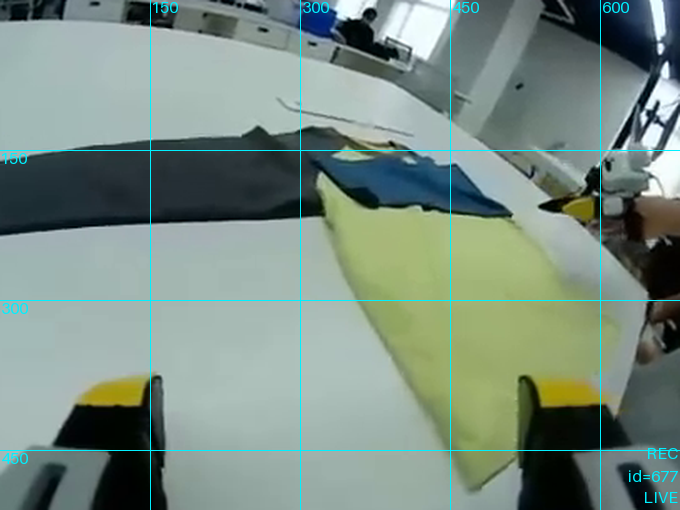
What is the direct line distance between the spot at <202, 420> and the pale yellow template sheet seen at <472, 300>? about 8.9 in
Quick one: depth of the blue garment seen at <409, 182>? about 16.4 in
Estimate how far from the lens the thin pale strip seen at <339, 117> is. about 22.1 in
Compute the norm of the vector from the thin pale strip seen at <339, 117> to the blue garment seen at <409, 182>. about 8.7 in
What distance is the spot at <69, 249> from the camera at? about 6.4 in
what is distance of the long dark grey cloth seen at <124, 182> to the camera about 8.8 in
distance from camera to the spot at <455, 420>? about 7.1 in
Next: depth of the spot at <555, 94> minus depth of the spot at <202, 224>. about 145.5 in
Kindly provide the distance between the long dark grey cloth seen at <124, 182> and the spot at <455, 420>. about 10.9 in
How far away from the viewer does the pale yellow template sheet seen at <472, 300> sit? about 11.0 in
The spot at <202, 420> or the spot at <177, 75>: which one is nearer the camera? the spot at <202, 420>
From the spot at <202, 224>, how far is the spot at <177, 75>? about 14.7 in
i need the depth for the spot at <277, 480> about 4.9 in
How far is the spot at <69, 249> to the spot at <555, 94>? about 214.7 in
